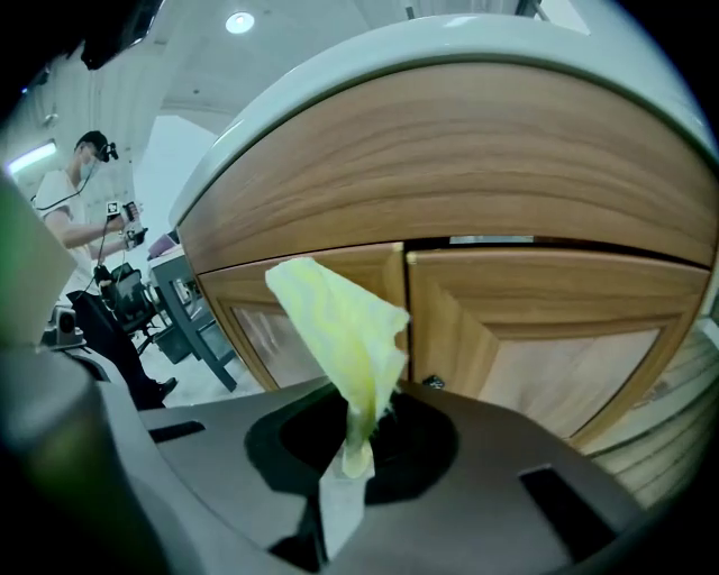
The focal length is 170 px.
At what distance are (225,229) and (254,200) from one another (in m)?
0.052

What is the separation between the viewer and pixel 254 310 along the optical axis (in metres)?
0.163

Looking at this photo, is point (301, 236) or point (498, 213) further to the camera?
point (301, 236)

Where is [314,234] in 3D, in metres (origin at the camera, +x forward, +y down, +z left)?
(0.088, -0.030, 0.025)

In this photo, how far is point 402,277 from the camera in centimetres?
7.9

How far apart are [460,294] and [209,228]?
0.678 feet

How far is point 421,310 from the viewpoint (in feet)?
0.272

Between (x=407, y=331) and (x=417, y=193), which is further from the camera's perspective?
(x=407, y=331)

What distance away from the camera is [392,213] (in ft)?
0.224

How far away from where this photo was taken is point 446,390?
10.1 centimetres

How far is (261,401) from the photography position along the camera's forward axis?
6.0 cm

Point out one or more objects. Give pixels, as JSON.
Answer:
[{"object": "yellow cloth", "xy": [339, 332]}, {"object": "white countertop", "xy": [449, 40]}, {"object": "person", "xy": [70, 215]}]

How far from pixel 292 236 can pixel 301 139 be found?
0.052 m

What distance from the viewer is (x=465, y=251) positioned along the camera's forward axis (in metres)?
0.064

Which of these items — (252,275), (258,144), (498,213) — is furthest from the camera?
(252,275)

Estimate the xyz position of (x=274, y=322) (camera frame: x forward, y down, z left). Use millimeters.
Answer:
(160, 34, 85)

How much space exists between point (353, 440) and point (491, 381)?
0.321ft

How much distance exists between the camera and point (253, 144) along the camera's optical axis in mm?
73
